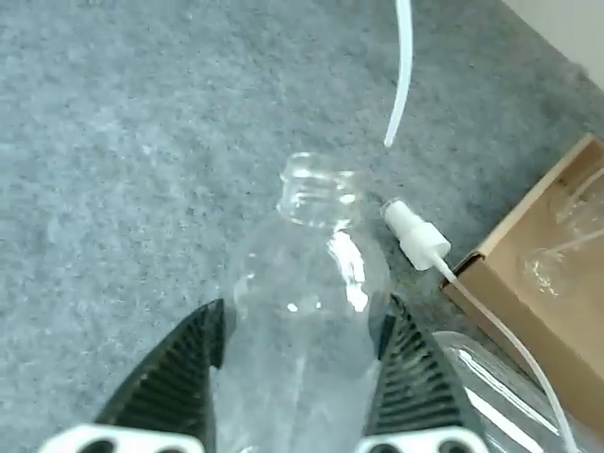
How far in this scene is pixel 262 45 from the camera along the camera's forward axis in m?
0.315

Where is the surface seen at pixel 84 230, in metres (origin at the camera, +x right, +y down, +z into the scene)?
(-0.111, 0.002, 0.209)

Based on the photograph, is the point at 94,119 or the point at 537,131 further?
the point at 537,131

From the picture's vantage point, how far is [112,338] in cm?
18.7

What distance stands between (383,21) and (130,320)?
317mm

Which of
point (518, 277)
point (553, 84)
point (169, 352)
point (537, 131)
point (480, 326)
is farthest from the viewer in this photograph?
point (553, 84)

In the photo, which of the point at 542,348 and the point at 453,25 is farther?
the point at 453,25

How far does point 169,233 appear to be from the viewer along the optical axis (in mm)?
219

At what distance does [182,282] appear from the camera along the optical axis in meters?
0.207

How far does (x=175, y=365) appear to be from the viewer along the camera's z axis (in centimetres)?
9.3

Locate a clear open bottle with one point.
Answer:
(307, 312)

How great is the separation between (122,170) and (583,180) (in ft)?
0.969

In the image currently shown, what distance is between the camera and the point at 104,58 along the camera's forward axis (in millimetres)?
272

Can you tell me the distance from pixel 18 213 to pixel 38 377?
3.20 inches

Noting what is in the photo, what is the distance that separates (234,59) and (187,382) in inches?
10.20

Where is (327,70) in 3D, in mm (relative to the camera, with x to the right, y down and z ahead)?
(11, -116, 317)

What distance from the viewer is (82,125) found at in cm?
24.1

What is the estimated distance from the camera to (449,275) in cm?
22.2
